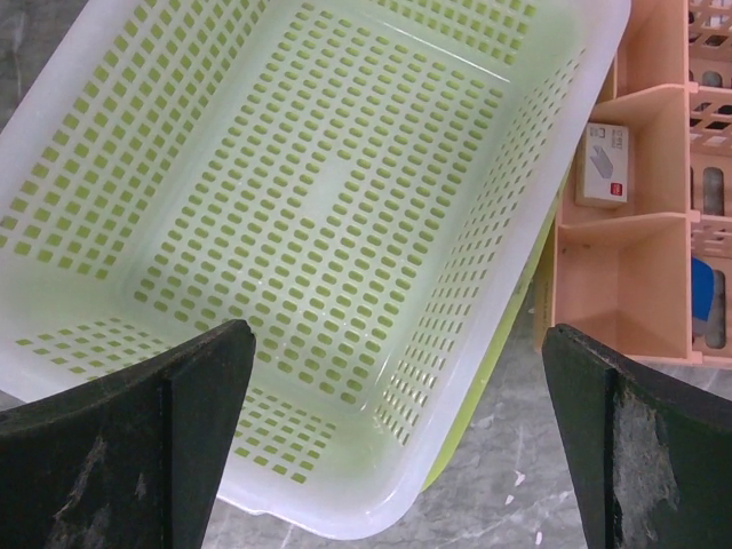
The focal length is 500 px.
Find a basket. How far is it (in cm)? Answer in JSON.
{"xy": [280, 165], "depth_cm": 35.5}
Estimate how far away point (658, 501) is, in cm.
7.9
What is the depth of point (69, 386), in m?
0.231
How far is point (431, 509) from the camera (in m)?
0.335
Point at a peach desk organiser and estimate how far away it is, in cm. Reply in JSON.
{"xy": [729, 143], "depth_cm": 36.0}
